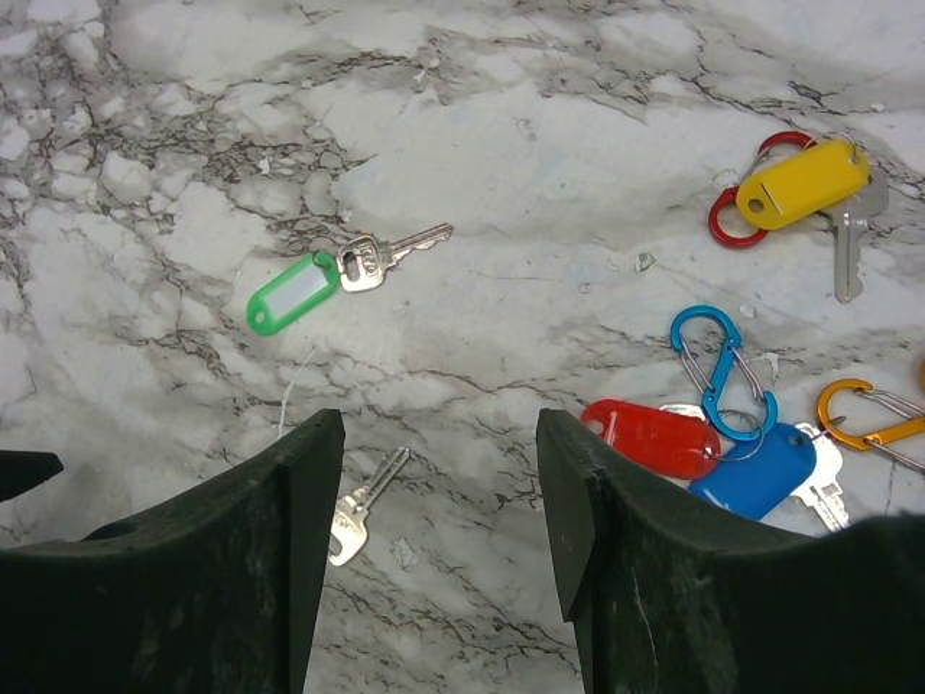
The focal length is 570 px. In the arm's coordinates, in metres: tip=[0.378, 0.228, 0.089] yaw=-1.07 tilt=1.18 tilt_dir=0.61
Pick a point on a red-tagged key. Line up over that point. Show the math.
Red-tagged key: at (672, 444)
Spot straight below the gripper: (492, 450)
Offset right in the picture ≈ 0.064 m
Offset up in the picture ≈ -0.001 m
Picture right, in the arm's axes = (cos(yaw), sin(yaw)) = (cos(-1.07), sin(-1.07)) = (0.480, -0.877)
Picture up, in the arm's axes = (-sin(yaw), cos(yaw)) = (0.877, 0.480)
Move = offset right × picture right + offset up × picture up = 0.064 × (0.480, -0.877) + (-0.001) × (0.877, 0.480) = (0.030, -0.057) m
Target = tip + move = (0.378, 0.228) + (0.030, -0.057) = (0.408, 0.171) m
Length of the move = √(0.030² + (-0.057)²) = 0.064 m
Lined up already (within 0.02 m)? 0.064 ≥ 0.02, so no
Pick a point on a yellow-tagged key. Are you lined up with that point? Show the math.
Yellow-tagged key: at (827, 172)
Spot straight below the gripper: (492, 450)
Offset right in the picture ≈ 0.126 m
Offset up in the picture ≈ 0.092 m
Picture right, in the arm's axes = (cos(yaw), sin(yaw)) = (cos(-1.07), sin(-1.07)) = (0.480, -0.877)
Picture up, in the arm's axes = (-sin(yaw), cos(yaw)) = (0.877, 0.480)
Move = offset right × picture right + offset up × picture up = 0.126 × (0.480, -0.877) + 0.092 × (0.877, 0.480) = (0.141, -0.066) m
Target = tip + move = (0.378, 0.228) + (0.141, -0.066) = (0.519, 0.162) m
Length of the move = √(0.141² + (-0.066)²) = 0.156 m
Lined up (within 0.02 m)? 0.156 ≥ 0.02, so no
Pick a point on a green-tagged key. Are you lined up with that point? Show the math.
Green-tagged key: at (297, 289)
Spot straight below the gripper: (492, 450)
Offset right in the picture ≈ -0.085 m
Offset up in the picture ≈ 0.073 m
Picture right, in the arm's axes = (cos(yaw), sin(yaw)) = (cos(-1.07), sin(-1.07)) = (0.480, -0.877)
Picture up, in the arm's axes = (-sin(yaw), cos(yaw)) = (0.877, 0.480)
Move = offset right × picture right + offset up × picture up = -0.085 × (0.480, -0.877) + 0.073 × (0.877, 0.480) = (0.023, 0.110) m
Target = tip + move = (0.378, 0.228) + (0.023, 0.110) = (0.401, 0.338) m
Length of the move = √(0.023² + 0.110²) = 0.112 m
Lined up (within 0.02 m)? 0.112 ≥ 0.02, so no
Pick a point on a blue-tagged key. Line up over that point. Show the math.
Blue-tagged key: at (749, 480)
Spot straight below the gripper: (492, 450)
Offset right in the picture ≈ 0.088 m
Offset up in the picture ≈ -0.014 m
Picture right, in the arm's axes = (cos(yaw), sin(yaw)) = (cos(-1.07), sin(-1.07)) = (0.480, -0.877)
Picture up, in the arm's axes = (-sin(yaw), cos(yaw)) = (0.877, 0.480)
Move = offset right × picture right + offset up × picture up = 0.088 × (0.480, -0.877) + (-0.014) × (0.877, 0.480) = (0.030, -0.084) m
Target = tip + move = (0.378, 0.228) + (0.030, -0.084) = (0.408, 0.144) m
Length of the move = √(0.030² + (-0.084)²) = 0.089 m
Lined up already (within 0.02 m)? 0.089 ≥ 0.02, so no
